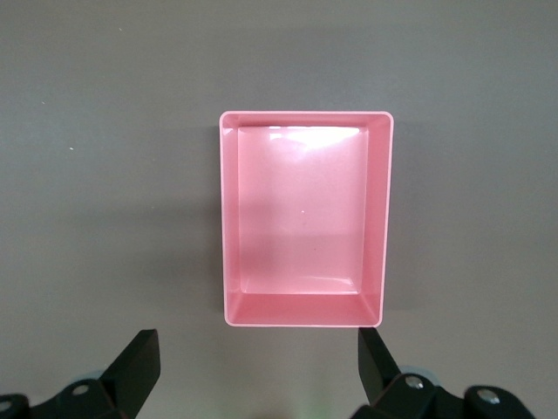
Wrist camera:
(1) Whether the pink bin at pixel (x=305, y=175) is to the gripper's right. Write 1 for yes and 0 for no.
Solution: 1
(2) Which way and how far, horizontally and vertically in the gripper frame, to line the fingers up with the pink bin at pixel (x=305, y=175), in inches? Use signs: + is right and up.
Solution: (2.2, 2.8)
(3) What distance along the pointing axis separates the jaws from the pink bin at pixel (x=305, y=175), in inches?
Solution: 16.6
